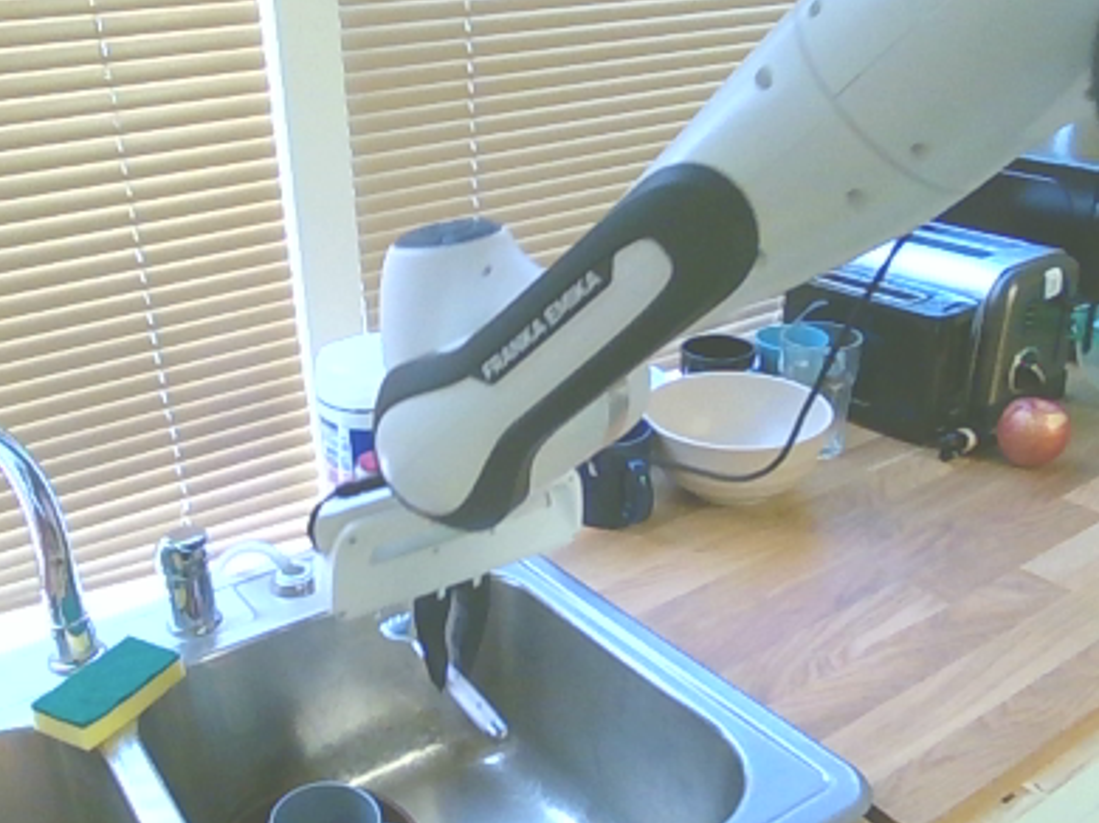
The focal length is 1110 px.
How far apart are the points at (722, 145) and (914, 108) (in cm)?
7.8
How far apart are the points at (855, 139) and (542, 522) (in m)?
0.42
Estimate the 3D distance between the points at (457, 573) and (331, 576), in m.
0.10
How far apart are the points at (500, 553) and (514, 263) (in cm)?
23.1
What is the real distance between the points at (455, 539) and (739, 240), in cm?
36.1
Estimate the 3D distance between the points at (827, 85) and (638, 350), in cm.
13.5
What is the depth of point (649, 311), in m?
0.49
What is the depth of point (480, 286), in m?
0.66
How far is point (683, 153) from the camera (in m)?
0.48
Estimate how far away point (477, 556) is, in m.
0.79
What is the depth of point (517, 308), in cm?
53.2
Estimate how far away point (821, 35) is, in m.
0.45
